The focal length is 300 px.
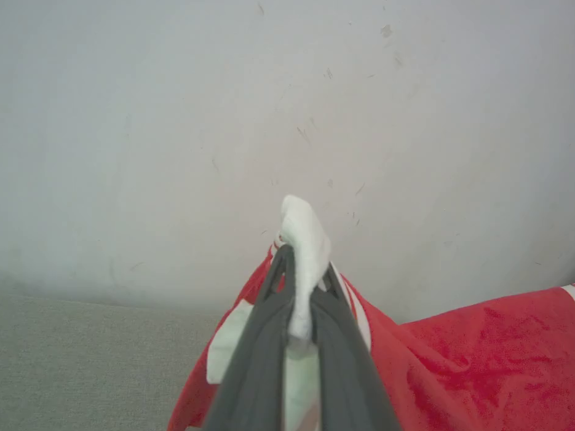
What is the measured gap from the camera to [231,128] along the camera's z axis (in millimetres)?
464

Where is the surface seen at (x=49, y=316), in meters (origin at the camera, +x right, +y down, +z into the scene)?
(-0.315, 0.135, 0.410)

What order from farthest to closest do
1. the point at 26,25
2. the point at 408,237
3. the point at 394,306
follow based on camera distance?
the point at 394,306 → the point at 408,237 → the point at 26,25

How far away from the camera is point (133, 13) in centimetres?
37.6

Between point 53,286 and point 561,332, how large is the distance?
71.5 centimetres

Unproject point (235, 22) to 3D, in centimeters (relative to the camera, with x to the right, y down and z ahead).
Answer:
(-6.5, -24.4, 39.5)

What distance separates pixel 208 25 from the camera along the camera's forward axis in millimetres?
393

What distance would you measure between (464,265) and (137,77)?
2.588 ft

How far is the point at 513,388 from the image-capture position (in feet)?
0.679

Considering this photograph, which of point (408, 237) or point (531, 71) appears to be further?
point (408, 237)

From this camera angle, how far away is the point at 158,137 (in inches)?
17.85

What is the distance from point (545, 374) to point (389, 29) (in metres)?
0.449

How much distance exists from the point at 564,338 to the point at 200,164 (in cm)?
48.3

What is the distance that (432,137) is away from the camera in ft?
1.731

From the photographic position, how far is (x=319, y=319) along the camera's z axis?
0.074 m

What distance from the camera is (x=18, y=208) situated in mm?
467

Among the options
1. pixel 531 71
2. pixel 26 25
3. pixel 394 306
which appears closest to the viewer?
pixel 26 25

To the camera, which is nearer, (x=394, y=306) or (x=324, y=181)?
(x=324, y=181)

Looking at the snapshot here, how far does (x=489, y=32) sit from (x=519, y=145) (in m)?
0.245

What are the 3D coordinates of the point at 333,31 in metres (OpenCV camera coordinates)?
(0.063, -0.252, 0.415)

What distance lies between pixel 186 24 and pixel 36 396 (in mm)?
457

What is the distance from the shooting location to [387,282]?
2.325ft
